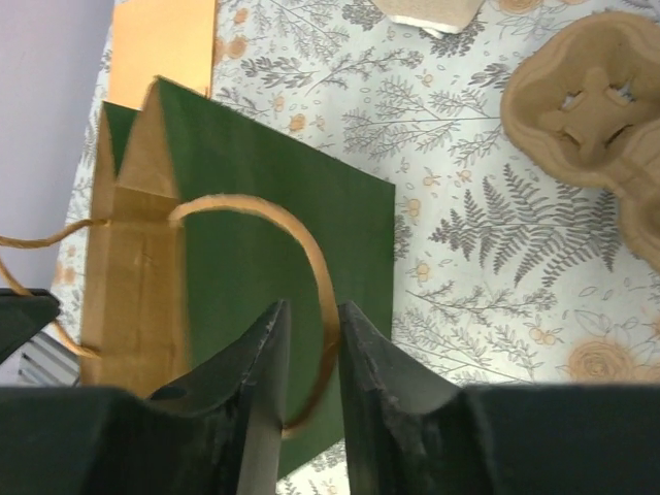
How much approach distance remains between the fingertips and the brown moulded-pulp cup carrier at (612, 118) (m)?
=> 0.203 m
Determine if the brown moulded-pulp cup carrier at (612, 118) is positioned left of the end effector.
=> No
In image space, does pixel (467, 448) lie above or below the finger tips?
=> Below
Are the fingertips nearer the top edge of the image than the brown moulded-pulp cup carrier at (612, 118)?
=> No
